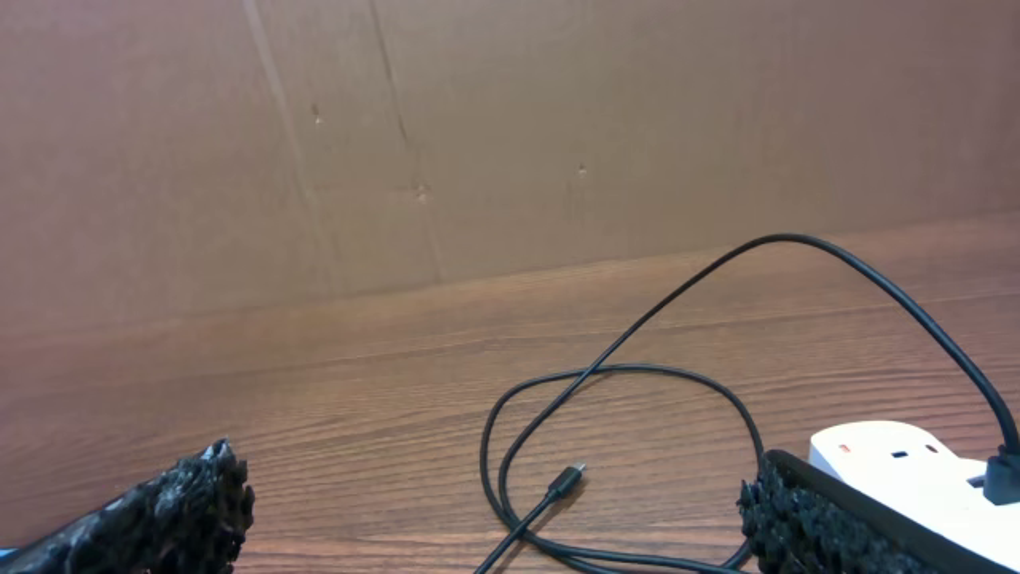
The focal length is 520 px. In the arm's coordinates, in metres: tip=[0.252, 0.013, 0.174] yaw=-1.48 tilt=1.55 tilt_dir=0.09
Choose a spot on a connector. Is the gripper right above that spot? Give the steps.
Connector: pixel (568, 477)
Spot straight below the gripper: below the image
Gap right in the image ~ 0.007 m
Gap up in the image ~ 0.165 m
Image right, in the arm's axes = (cos(yaw), sin(yaw)) = (cos(-1.48), sin(-1.48)) = (0.091, -0.996)
Image up, in the arm's axes = (-sin(yaw), cos(yaw)) = (0.996, 0.091)
Move = gap right * image right + gap up * image up = 0.007 * (0.091, -0.996) + 0.165 * (0.996, 0.091) = (0.165, 0.008) m
Target = tip + move = (0.252, 0.013) + (0.165, 0.008) = (0.417, 0.021) m
Length of the move = sqrt(0.165**2 + 0.008**2) = 0.165 m
Lined up (within 0.02 m)? 0.165 >= 0.02, so no
